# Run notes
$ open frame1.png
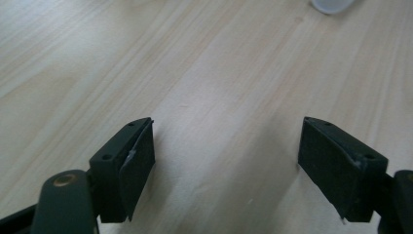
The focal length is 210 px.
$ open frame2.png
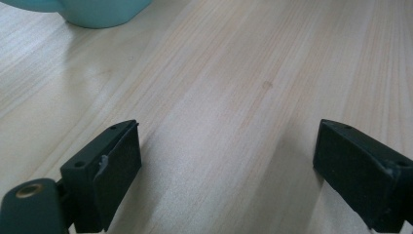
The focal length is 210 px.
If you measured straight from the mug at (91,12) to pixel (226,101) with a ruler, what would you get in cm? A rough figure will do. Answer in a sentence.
The distance separating the mug at (91,12) and pixel (226,101) is roughly 10 cm.

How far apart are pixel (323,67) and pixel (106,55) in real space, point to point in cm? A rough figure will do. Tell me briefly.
The Euclidean distance from pixel (323,67) to pixel (106,55) measures 13 cm.

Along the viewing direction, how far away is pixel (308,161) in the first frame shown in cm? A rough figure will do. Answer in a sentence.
The photo places pixel (308,161) in the first frame shown at a depth of 9 cm.

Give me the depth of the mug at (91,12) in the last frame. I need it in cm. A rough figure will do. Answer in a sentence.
The z-distance from the camera to the mug at (91,12) in the last frame is 13 cm.

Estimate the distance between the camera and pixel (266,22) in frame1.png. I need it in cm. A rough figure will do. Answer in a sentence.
The range from the camera to pixel (266,22) in frame1.png is 14 cm.

